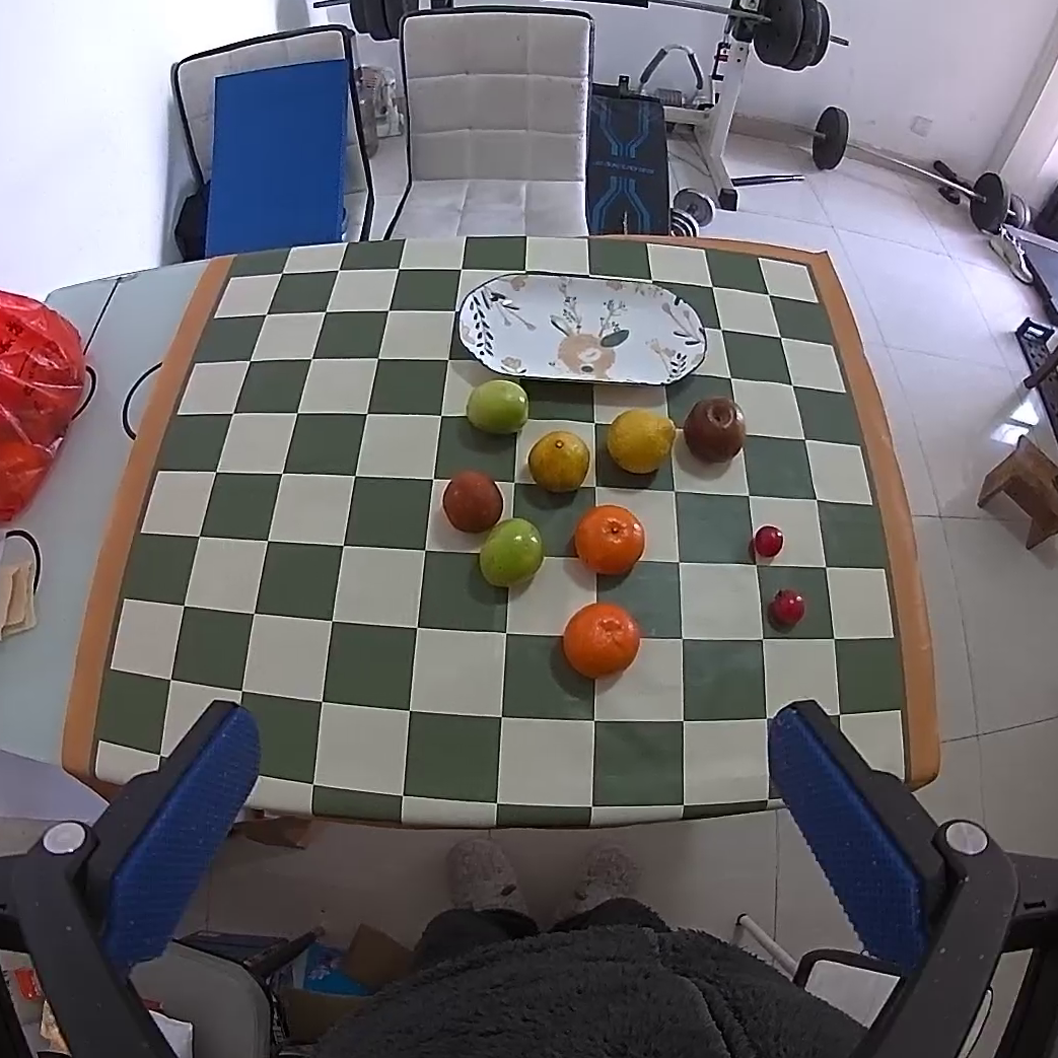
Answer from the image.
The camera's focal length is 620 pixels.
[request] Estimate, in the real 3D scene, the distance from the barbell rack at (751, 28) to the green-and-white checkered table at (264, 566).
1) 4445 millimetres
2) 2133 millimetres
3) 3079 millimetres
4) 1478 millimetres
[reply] 2
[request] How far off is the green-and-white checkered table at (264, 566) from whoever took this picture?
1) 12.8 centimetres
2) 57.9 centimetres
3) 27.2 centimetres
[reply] 2
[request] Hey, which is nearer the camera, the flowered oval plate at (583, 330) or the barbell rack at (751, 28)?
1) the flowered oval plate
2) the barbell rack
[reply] 1
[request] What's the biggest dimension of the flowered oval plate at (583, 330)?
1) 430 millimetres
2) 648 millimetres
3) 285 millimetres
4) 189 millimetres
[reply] 3
